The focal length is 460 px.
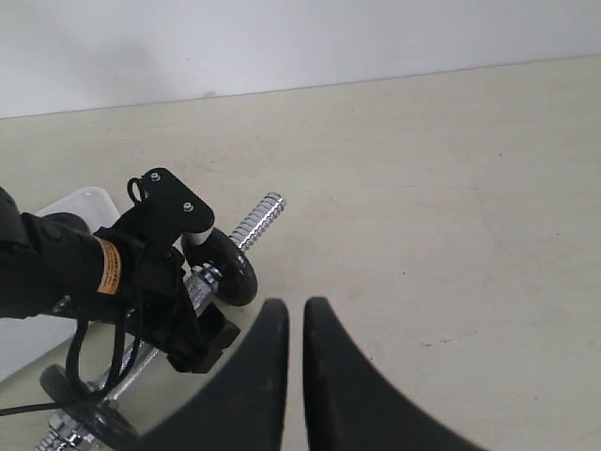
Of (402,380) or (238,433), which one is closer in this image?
(238,433)

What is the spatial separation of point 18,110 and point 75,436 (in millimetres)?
576

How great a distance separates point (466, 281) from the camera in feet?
1.422

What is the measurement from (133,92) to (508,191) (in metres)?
0.533

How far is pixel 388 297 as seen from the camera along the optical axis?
1.432 feet

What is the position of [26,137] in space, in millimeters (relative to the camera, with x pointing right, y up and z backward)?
(-409, 104, -702)

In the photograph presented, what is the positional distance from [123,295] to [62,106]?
52.6cm

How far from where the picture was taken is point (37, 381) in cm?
44.3

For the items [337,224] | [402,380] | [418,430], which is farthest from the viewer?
[337,224]

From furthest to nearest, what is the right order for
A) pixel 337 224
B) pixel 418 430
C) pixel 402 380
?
pixel 337 224 → pixel 402 380 → pixel 418 430

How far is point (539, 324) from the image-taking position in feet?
1.303

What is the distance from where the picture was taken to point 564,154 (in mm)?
508

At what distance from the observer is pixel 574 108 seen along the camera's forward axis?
54.9 cm

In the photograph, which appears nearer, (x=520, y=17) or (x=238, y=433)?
(x=238, y=433)

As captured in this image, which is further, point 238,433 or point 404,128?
point 404,128

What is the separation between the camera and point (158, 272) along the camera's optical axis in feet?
1.104

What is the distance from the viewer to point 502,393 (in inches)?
14.50

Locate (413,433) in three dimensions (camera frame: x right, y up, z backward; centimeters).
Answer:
(1.5, -3.1, -6.3)

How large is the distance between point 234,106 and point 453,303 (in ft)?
1.346

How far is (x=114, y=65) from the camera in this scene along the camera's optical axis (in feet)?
2.166

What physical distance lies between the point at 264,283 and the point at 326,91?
310mm

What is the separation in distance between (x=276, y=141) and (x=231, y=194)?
0.099 meters

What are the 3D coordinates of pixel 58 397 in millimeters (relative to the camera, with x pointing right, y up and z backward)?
(-179, -142, -348)
